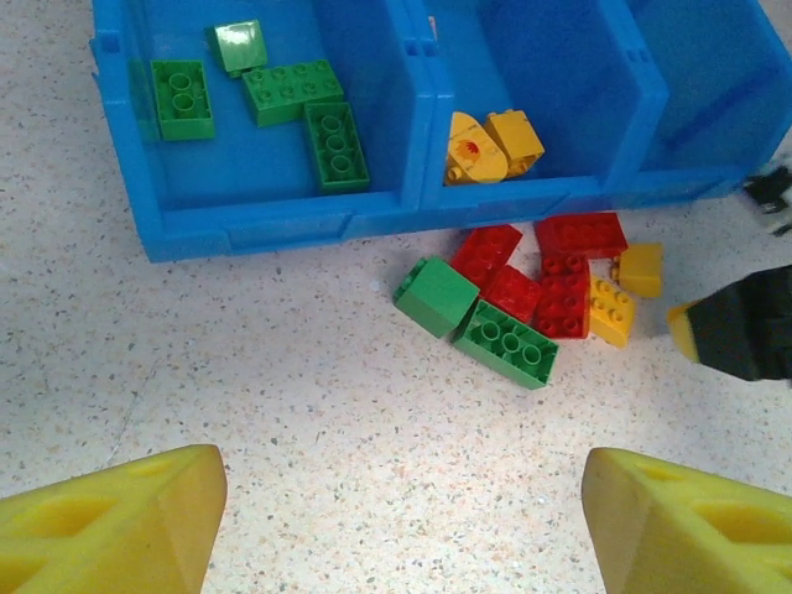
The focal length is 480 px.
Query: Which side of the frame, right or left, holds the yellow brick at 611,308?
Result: right
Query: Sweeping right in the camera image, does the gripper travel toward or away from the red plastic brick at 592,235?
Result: toward
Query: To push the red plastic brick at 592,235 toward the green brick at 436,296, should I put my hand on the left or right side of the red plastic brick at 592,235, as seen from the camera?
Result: right
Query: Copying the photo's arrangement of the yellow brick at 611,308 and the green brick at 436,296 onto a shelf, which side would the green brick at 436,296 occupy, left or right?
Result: left
